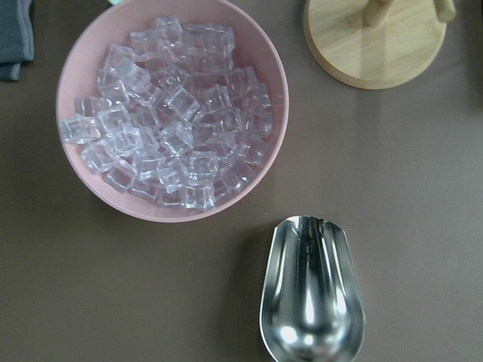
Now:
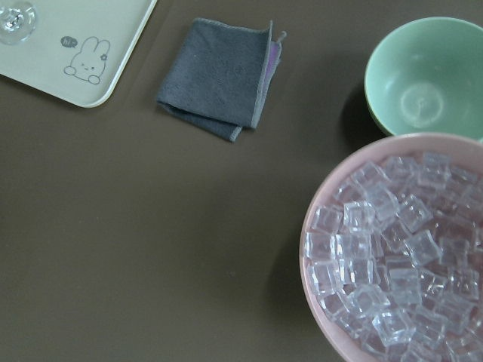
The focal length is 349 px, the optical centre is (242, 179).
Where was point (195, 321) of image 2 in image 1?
[40, 255]
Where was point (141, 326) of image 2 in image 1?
out of view
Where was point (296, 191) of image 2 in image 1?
hidden
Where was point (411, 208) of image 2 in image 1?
[172, 76]
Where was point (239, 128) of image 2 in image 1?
[17, 65]
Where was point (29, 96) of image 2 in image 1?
out of view
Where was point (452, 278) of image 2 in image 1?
[222, 122]
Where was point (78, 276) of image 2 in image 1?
out of view
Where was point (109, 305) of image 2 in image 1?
out of view
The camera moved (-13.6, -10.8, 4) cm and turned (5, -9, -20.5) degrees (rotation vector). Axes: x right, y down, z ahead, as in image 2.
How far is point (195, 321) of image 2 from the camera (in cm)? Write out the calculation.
In image 1: (40, 255)
Lens distortion: small
Without the rotation = (40, 255) rotated by (-5, 9, 20.5) degrees = (87, 218)
Disparity in x = 87 - 195 = -108 px
Pixels from centre = 87 - 242 = -155 px
Depth = (focal length × move right - pixels from centre × move ahead) / disparity = (349 × (-13.6) - (-155) × 4) / (-108) = (-4746.4 - (-620)) / (-108) = -4126.4 / (-108) = 38.2 cm
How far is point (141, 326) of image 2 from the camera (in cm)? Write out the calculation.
In image 1: out of view, so can't triangulate
Estimated depth ≈ 39.1 cm
